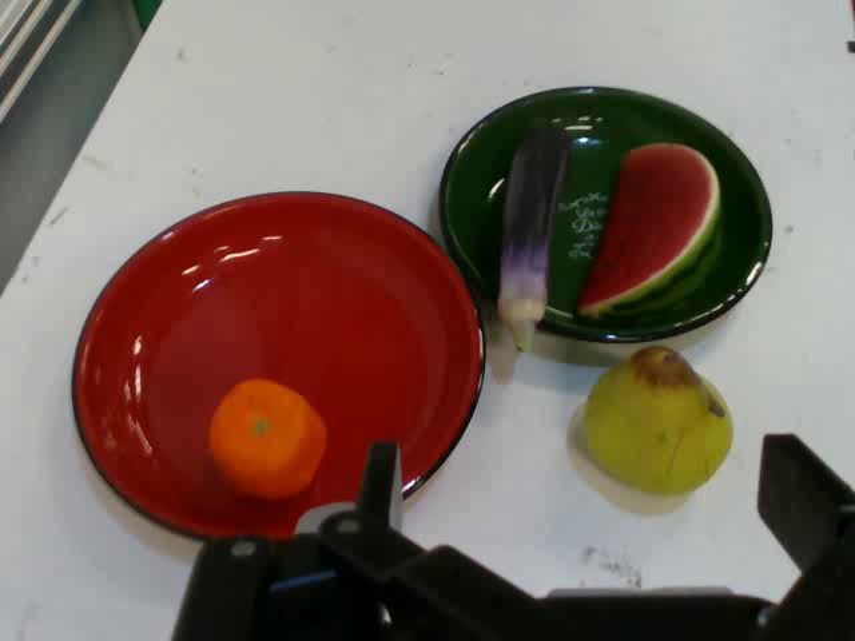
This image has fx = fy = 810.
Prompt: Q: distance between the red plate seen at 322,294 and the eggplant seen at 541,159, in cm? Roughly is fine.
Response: 17 centimetres

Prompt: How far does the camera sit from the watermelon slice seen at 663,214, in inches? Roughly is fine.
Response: 21 inches

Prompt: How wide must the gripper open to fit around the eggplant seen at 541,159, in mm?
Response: 29 millimetres

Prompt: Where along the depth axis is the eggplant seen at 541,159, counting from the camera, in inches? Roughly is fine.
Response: 22 inches

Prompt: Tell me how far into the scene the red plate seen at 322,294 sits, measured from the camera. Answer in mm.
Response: 540 millimetres

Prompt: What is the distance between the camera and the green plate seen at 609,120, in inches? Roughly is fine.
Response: 24 inches

